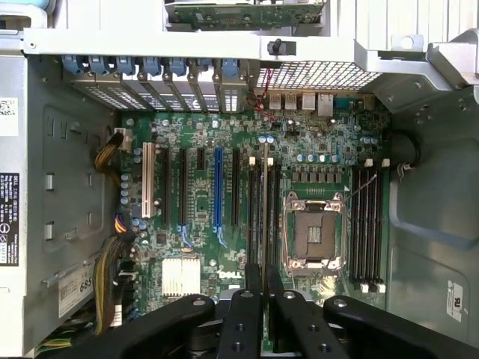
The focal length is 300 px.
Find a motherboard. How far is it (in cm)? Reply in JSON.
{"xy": [283, 187], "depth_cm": 35.2}
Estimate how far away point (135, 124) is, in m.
0.347
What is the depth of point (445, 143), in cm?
26.1
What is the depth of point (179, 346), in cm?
9.3
